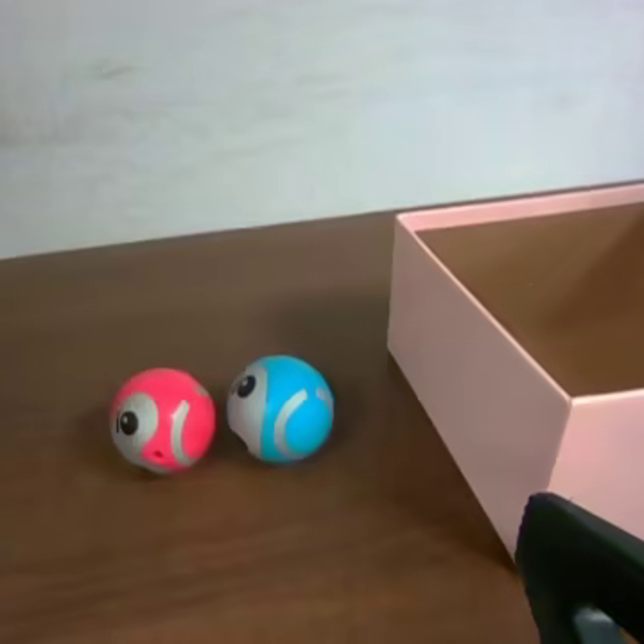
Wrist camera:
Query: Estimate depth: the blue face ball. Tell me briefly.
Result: That's 30 centimeters.
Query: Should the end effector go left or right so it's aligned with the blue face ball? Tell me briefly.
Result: It's right for the blue face ball.
